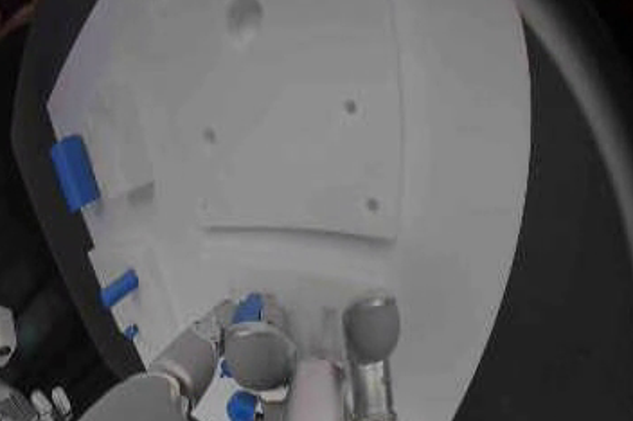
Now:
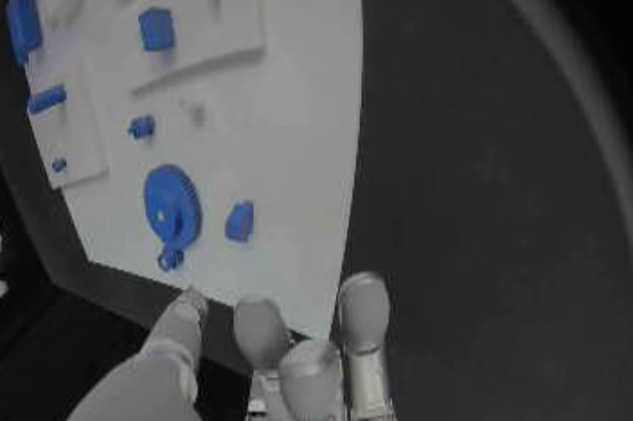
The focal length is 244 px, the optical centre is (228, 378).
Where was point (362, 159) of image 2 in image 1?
out of view
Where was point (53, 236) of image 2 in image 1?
[115, 353]
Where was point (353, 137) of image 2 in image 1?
out of view
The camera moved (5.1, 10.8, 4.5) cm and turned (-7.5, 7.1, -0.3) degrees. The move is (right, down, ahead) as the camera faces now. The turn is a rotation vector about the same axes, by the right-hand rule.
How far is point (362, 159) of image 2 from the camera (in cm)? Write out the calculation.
Same point in image 1: out of view, so can't triangulate
Estimated depth ~ 9.3 cm
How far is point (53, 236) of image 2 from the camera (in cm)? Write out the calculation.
Same point in image 1: (115, 353)
Lens distortion: too large to triangulate
Estimated depth ~ 32.6 cm
